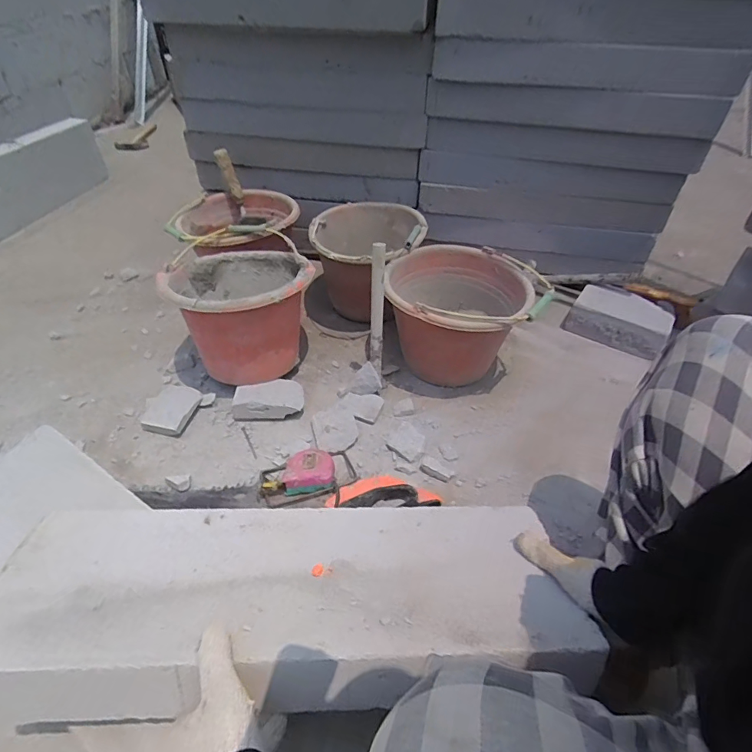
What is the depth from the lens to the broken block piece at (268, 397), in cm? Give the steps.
Edges: (232, 400), (304, 399)
True size across the view ≈ 14.3 cm
Size in the image = √((304 - 232)² + (400 - 399)²) = 72 px
Focal length ≈ 460 px
Depth = focal length · true size / size in the image = 460 · 14.3 / 72 = 91.4 cm
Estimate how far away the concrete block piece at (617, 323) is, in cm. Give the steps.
Edges: (573, 302), (669, 337)
True size across the view ≈ 23.4 cm
Size in the image = √((669 - 573)² + (337 - 302)²) = 102 px
Depth = focal length · true size / size in the image = 460 · 23.4 / 102 = 105.5 cm
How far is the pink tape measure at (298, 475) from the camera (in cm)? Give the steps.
Edges: (262, 481), (335, 474)
True size across the view ≈ 12.3 cm
Size in the image = √((335 - 262)² + (481 - 474)²) = 73 px
Depth = focal length · true size / size in the image = 460 · 12.3 / 73 = 77.5 cm
